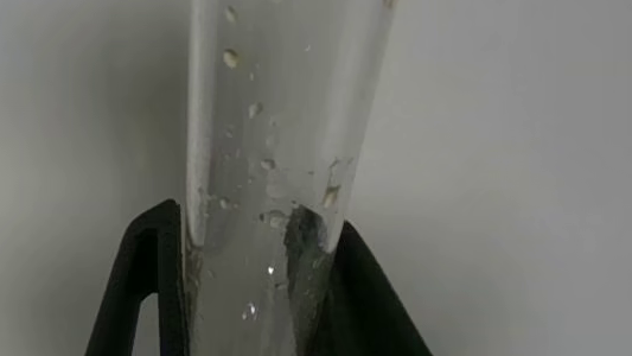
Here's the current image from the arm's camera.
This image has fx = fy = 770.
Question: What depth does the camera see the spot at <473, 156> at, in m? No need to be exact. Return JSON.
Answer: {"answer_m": 0.24}

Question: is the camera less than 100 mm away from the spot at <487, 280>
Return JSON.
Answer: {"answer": false}

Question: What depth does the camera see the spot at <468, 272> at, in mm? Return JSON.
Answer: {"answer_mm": 268}

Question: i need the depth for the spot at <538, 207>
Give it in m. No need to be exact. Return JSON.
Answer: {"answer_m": 0.26}

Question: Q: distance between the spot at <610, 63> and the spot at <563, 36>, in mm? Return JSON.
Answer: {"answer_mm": 21}

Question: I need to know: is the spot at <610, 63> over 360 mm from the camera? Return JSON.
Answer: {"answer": false}

